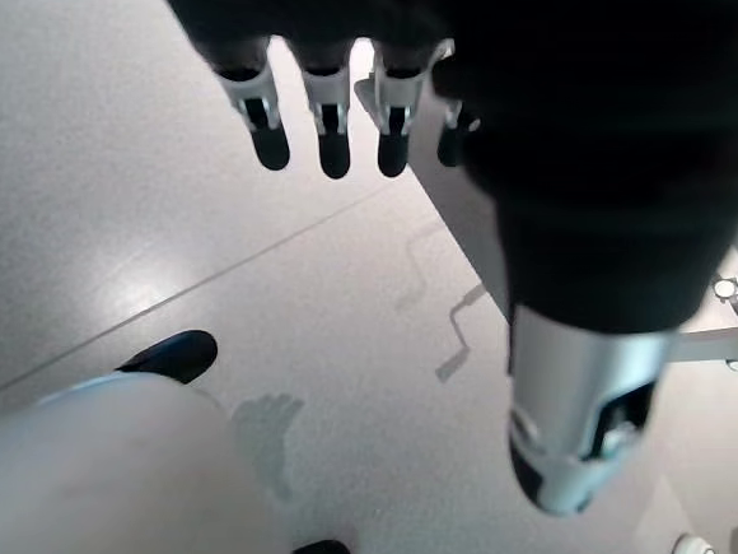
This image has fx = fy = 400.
If you measured from the camera, how much farther would point 43,243 be than point 593,307?
A. 174.7cm B. 94.3cm C. 50.9cm D. 27.5cm
C

How far away from the viewer does point 83,303 sit?
A. 25.6cm B. 38.2cm C. 17.2cm D. 56.8cm
D

For the log: distance between point 43,243 and point 593,307?
A. 50.8cm B. 71.3cm
B

Looking from the camera, how much further away is point 253,60 than point 564,352?
A. 0.7cm B. 2.4cm C. 4.2cm D. 1.3cm
C

Tell me the distance from the camera to point 168,287.
A. 35.0cm B. 106.5cm C. 61.1cm D. 185.9cm
C

How far away does point 38,38 sit from the point where this was shot?
A. 327.0cm B. 149.8cm C. 68.6cm D. 713.9cm
C

how far away is point 253,60 from point 168,287
A. 31.6cm B. 56.6cm
B

